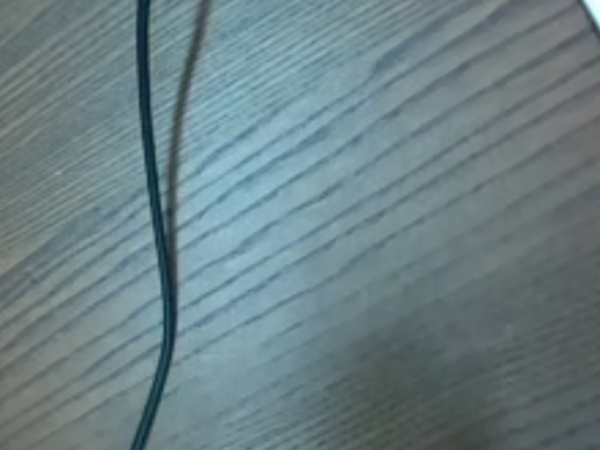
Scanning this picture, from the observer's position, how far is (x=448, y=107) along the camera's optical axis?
374 millimetres

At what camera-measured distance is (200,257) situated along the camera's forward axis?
0.380 metres

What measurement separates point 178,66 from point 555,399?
0.651 feet

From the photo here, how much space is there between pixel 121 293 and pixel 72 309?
2.4 centimetres

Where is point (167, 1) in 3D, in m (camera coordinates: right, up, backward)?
(-0.057, 0.096, -0.381)

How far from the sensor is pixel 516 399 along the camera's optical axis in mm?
373

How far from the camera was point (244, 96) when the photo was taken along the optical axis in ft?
1.242

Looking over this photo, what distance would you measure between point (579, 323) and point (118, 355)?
0.182m

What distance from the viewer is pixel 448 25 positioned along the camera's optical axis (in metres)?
0.374

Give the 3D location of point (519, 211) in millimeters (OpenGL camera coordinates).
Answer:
(80, 5, -373)

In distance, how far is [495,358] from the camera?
1.226 ft

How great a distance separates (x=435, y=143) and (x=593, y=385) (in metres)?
0.109

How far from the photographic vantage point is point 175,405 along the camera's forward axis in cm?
38.0

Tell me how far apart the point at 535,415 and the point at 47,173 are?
8.71 inches

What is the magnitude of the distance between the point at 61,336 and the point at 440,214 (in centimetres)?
16.6

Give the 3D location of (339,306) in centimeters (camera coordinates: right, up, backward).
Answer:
(1.4, -3.3, -37.7)

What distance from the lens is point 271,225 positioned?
378 millimetres

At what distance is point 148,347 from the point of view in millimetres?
381
